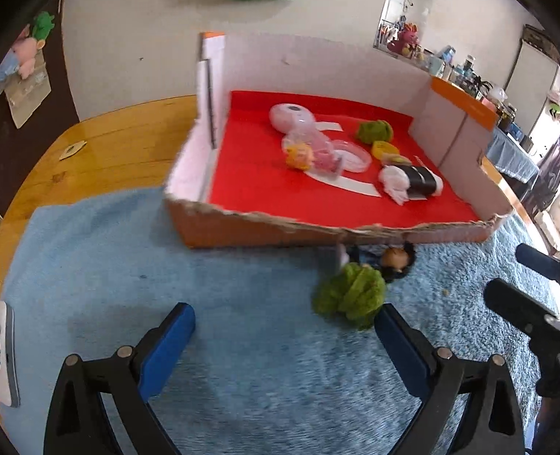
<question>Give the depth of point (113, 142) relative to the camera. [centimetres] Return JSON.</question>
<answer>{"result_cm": 22.1}</answer>
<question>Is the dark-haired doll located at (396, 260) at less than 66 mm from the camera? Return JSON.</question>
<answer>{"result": false}</answer>
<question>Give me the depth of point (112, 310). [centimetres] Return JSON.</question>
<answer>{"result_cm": 10.0}</answer>
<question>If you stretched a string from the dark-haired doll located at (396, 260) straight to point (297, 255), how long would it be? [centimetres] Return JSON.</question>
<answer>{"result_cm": 6.1}</answer>
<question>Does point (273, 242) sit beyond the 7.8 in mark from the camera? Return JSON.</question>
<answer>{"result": false}</answer>
